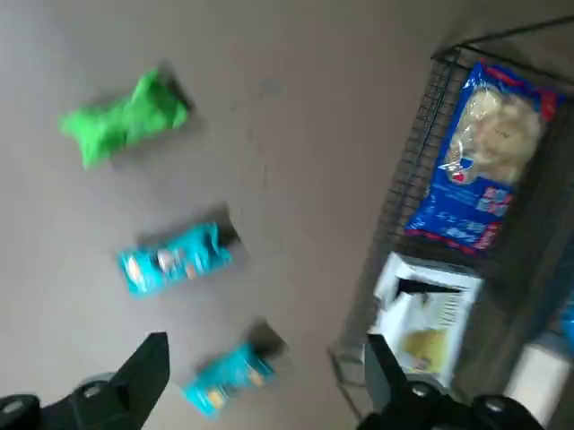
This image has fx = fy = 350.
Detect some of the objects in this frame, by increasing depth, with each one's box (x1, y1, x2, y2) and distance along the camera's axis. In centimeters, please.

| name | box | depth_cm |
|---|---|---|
| green snack packet | [60, 70, 188, 168] | 36.2 |
| blue cracker bag | [405, 62, 559, 254] | 36.9 |
| blue snack packet | [117, 221, 232, 297] | 40.2 |
| blue snack packet | [182, 344, 274, 418] | 43.2 |
| black wire basket | [328, 16, 574, 417] | 45.3 |

